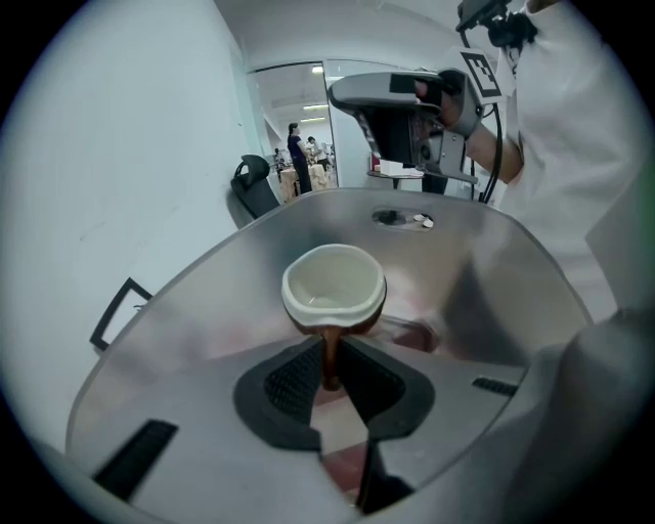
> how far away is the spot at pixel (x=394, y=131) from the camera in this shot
15.3 centimetres.
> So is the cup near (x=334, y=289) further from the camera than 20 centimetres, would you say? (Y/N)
N.
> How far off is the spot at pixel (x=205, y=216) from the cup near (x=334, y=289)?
58.2 centimetres.
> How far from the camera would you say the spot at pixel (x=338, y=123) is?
165.1 centimetres.
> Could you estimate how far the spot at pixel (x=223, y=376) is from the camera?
4.9 centimetres.
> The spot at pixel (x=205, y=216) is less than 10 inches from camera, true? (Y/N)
N.
